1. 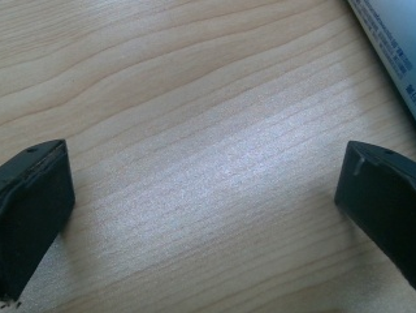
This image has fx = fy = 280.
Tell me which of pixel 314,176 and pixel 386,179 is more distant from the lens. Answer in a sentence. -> I think pixel 314,176.
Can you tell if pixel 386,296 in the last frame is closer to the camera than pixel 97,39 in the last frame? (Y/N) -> Y
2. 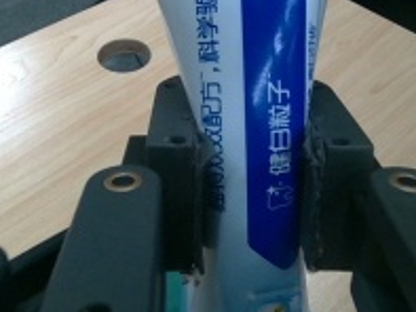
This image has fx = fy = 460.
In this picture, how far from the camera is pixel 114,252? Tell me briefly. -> Roughly 6.2 cm.
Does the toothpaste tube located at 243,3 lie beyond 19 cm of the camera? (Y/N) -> N
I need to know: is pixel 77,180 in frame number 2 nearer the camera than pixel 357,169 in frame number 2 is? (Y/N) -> N
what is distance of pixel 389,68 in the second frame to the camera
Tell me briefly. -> Approximately 43.1 cm.
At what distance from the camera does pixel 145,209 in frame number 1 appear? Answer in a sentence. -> The depth is 9.7 cm.
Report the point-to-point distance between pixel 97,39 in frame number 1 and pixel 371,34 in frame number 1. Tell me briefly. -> Somewhere around 12.0 cm.
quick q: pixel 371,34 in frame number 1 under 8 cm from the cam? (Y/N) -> N
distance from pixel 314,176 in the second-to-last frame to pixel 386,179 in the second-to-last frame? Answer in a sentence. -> I get 3.5 cm.
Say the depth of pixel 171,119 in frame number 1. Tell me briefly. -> Somewhere near 11.2 cm.
